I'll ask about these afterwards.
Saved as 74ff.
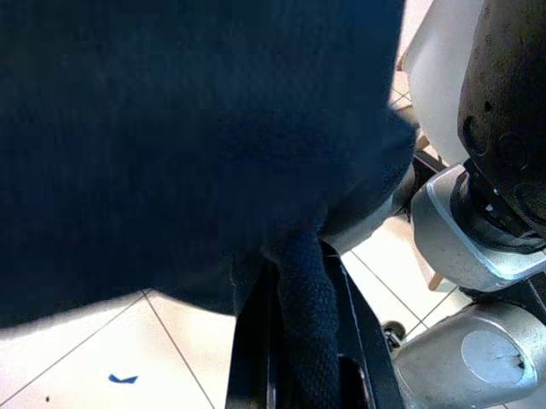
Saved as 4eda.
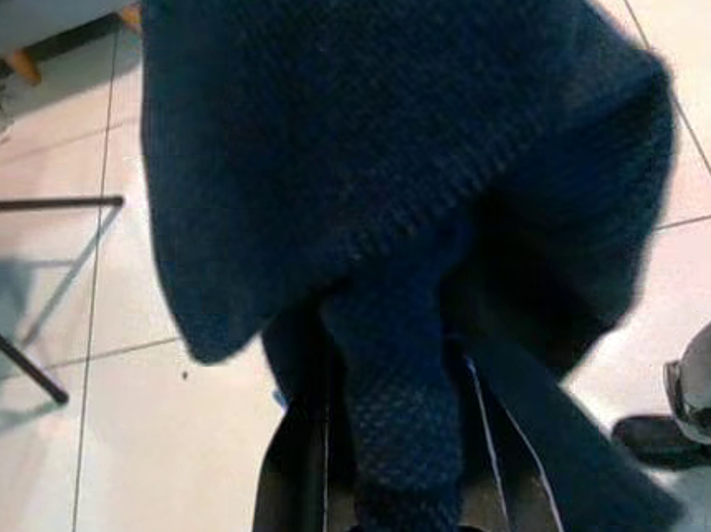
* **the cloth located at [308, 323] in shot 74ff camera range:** 6.5cm
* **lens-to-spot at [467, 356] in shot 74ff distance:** 28.0cm
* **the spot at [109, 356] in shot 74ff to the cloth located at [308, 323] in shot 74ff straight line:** 94.3cm
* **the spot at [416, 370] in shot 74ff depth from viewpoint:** 32.7cm
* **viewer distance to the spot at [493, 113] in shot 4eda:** 6.3cm
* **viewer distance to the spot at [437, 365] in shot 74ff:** 30.4cm
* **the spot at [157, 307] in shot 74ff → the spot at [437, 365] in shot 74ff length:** 73.3cm
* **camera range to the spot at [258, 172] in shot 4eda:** 6.8cm
